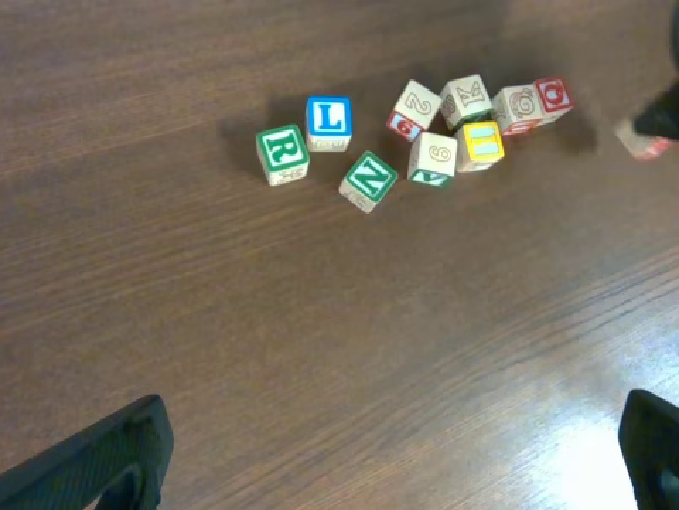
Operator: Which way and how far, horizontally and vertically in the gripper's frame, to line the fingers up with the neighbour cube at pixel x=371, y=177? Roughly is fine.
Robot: Left by 20 mm and down by 24 mm.
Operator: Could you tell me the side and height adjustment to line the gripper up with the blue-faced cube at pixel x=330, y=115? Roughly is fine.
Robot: Left by 49 mm and up by 17 mm.
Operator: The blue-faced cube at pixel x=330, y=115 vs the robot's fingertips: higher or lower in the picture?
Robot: Higher.
